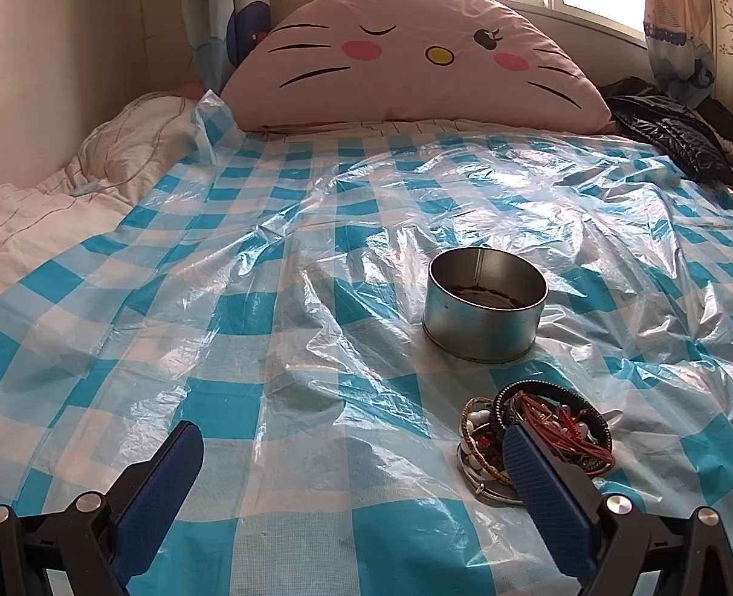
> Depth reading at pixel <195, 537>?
13.6 cm
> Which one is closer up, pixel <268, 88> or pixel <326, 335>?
Pixel <326, 335>
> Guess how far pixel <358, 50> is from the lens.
78.9 cm
